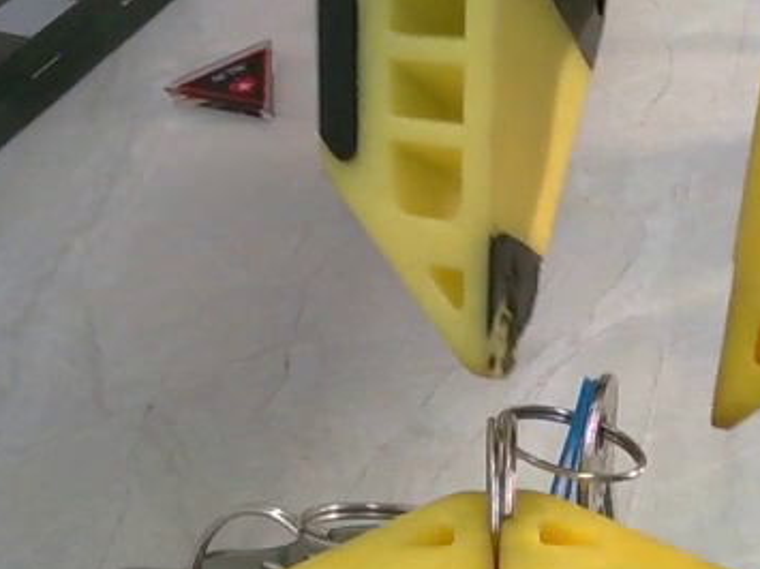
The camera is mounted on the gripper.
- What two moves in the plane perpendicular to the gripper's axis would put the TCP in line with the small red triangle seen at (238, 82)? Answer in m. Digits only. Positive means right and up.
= (-0.140, -0.062)
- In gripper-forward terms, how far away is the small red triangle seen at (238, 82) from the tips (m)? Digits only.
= 0.386
